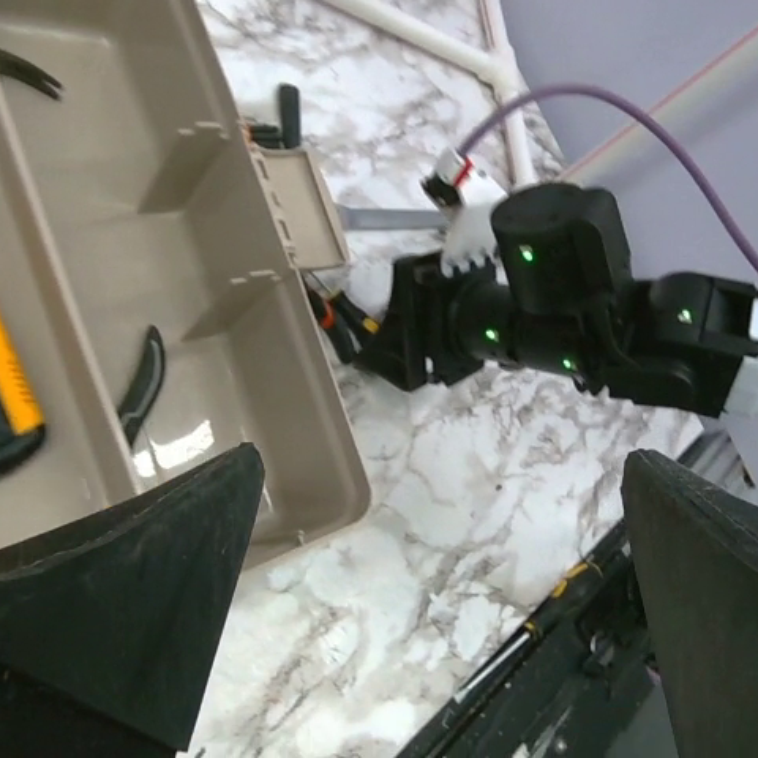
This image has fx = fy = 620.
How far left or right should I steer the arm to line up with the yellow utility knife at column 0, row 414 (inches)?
7 inches to the left
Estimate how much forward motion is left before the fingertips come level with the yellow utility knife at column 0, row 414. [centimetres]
7 centimetres
